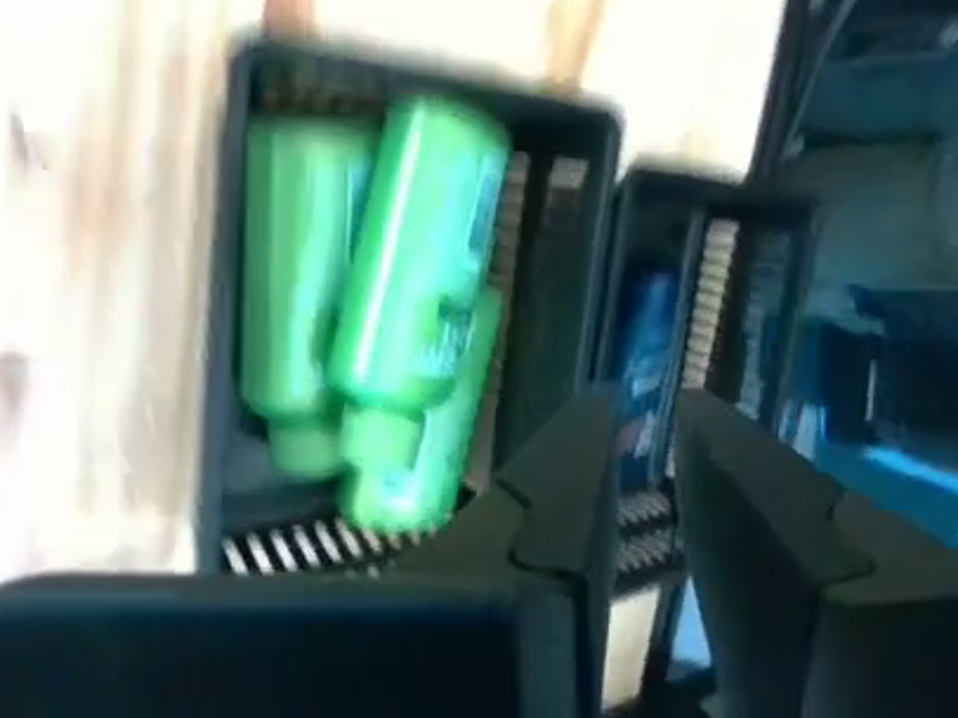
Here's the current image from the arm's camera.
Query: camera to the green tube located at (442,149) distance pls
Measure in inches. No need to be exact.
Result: The camera is 8 in from the green tube located at (442,149).
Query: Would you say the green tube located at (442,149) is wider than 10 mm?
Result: yes
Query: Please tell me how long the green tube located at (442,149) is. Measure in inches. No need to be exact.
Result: It's 4 in long.
